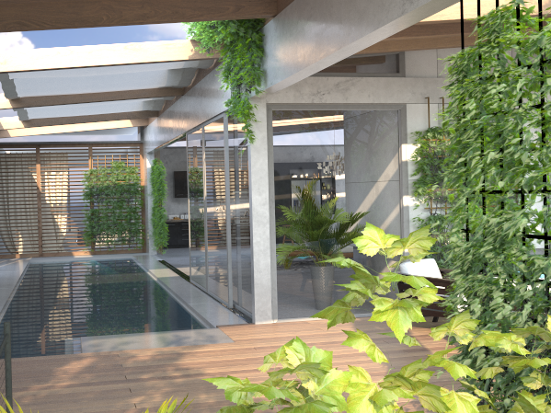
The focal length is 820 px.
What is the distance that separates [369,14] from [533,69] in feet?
6.94

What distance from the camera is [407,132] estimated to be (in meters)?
10.3

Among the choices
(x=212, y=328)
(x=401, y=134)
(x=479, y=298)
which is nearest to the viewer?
(x=479, y=298)

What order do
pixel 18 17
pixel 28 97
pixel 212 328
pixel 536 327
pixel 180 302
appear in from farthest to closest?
1. pixel 28 97
2. pixel 180 302
3. pixel 212 328
4. pixel 18 17
5. pixel 536 327

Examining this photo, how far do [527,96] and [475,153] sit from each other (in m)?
0.50

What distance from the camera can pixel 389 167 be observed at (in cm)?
1026

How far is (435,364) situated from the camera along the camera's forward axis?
88.8 inches

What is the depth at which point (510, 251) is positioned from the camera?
4.21 metres

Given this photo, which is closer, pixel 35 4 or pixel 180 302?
pixel 35 4

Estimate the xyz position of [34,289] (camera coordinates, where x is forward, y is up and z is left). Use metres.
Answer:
(14.93, -1.52, 4.42)

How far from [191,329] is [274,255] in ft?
4.35

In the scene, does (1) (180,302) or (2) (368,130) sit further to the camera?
(1) (180,302)

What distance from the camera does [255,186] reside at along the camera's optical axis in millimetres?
9775

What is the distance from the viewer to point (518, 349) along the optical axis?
258 centimetres

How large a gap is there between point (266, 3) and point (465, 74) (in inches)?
162

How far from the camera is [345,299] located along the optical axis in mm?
2429

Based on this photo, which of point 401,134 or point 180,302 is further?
point 180,302

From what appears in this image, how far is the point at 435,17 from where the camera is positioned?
7908mm

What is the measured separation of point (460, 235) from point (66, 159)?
742 inches

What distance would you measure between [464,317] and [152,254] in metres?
20.0

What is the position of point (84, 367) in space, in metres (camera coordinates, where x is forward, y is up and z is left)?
(7.57, -1.49, 1.77)

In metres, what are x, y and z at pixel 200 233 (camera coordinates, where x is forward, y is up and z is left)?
(13.67, -0.45, 1.26)

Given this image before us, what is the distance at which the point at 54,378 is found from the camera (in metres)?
7.14
